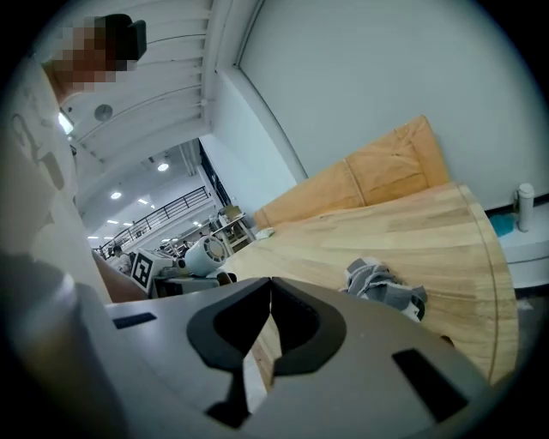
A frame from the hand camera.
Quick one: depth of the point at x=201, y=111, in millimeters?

1601 millimeters

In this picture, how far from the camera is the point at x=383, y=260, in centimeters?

24.0 centimeters

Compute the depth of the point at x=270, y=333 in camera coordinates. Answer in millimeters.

223 millimeters

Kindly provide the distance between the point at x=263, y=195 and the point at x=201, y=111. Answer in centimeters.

183.3 centimeters

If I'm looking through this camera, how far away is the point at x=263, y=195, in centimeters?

154.1 centimeters

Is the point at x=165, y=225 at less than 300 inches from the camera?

yes

